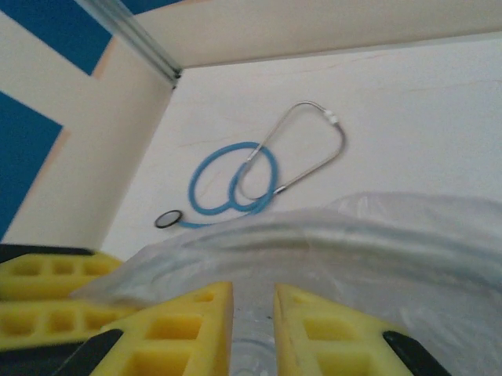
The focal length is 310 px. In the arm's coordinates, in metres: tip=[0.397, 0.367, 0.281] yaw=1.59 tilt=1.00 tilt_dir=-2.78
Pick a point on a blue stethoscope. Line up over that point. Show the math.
Blue stethoscope: pixel (235, 182)
Spot straight below the gripper: (376, 325)
Gap right in the picture ≈ -0.169 m
Gap up in the picture ≈ 0.200 m
Picture right, in the arm's axes = (cos(yaw), sin(yaw)) = (cos(1.59), sin(1.59)) = (-0.019, 1.000)
Picture up, in the arm's axes = (-sin(yaw), cos(yaw)) = (-1.000, -0.019)
Move = gap right · picture right + gap up · picture up = -0.169 · (-0.019, 1.000) + 0.200 · (-1.000, -0.019) = (-0.197, -0.173) m
Goal = tip + move = (0.397, 0.367) + (-0.197, -0.173) = (0.200, 0.194) m
Length of the move = √((-0.197)² + (-0.173)²) = 0.262 m
Lined up before moving (within 0.02 m)? 0.262 ≥ 0.02, so no
